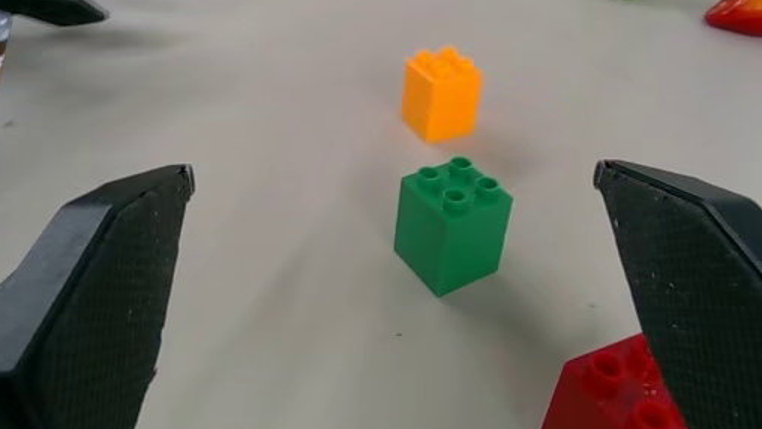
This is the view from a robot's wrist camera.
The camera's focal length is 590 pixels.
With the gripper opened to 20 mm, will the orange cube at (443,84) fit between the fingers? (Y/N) N
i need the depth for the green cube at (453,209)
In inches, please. Around 9 in
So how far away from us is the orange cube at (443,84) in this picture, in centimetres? Around 31 cm
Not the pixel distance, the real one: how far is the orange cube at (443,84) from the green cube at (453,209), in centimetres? Around 11 cm
